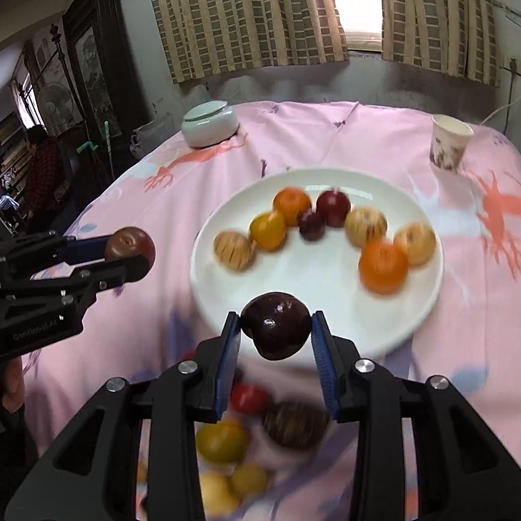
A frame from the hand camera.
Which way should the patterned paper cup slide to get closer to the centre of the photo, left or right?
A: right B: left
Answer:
B: left
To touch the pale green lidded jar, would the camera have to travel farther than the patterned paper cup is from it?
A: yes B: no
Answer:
A: yes
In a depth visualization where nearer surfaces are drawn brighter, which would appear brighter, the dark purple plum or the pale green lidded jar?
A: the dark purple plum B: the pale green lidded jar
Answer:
A: the dark purple plum
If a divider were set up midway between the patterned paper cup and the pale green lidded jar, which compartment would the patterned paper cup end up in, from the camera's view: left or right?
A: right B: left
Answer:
A: right
